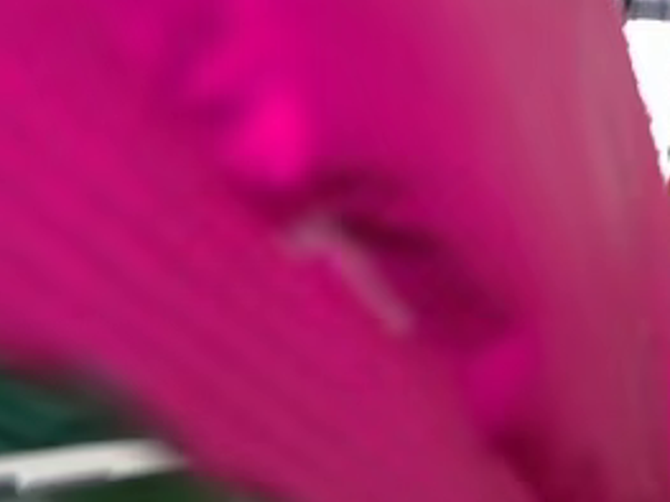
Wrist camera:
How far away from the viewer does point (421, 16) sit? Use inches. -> approx. 2.4 in
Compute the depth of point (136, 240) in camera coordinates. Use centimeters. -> approx. 5.4 cm
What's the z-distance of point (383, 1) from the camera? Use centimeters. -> approx. 5.9 cm
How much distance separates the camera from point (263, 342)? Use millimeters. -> approx. 57 mm
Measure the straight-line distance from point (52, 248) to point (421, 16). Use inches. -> approx. 1.0 in
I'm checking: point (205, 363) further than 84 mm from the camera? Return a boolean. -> false
